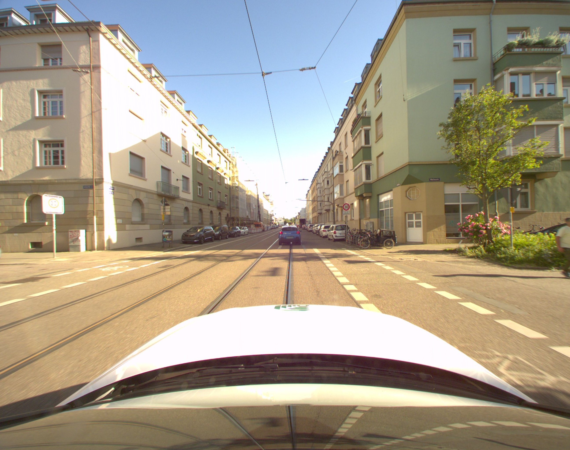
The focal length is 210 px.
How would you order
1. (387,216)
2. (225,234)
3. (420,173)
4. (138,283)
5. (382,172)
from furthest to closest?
1. (225,234)
2. (387,216)
3. (382,172)
4. (420,173)
5. (138,283)

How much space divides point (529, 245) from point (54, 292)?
599 inches

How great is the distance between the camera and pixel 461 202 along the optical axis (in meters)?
13.8

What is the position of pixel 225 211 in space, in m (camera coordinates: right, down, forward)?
(-11.77, -2.24, 39.55)

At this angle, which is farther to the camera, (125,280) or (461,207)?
(461,207)

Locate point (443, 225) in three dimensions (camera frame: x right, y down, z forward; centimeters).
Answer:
(986, 10, 1362)

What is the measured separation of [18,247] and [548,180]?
1364 inches

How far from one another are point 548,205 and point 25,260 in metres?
30.5

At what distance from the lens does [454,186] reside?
13817mm

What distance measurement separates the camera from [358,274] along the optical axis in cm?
621

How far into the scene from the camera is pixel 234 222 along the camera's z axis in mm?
45797

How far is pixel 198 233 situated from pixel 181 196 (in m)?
6.66

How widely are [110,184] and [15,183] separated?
585 centimetres

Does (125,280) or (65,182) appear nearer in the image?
(125,280)

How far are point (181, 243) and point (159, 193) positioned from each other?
501 cm

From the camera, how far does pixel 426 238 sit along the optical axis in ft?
45.0

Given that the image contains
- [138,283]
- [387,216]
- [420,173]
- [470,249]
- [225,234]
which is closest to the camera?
[138,283]

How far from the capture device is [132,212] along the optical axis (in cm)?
1699

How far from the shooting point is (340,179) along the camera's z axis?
101 feet

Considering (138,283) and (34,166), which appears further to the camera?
(34,166)

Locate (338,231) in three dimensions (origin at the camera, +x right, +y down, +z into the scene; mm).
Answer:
(4449, 641, 19034)

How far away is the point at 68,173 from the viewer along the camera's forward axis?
14.1 m

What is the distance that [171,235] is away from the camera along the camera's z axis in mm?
15741
